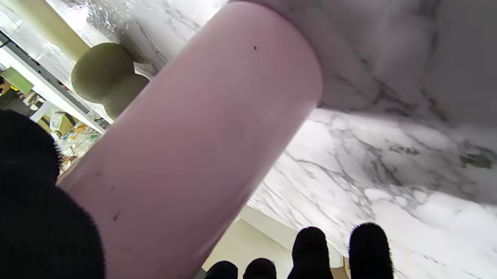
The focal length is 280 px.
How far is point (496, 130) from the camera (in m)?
0.099
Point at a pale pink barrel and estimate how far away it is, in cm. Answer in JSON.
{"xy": [164, 181], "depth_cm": 9.0}
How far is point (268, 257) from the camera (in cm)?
59.8
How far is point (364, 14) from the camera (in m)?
0.094
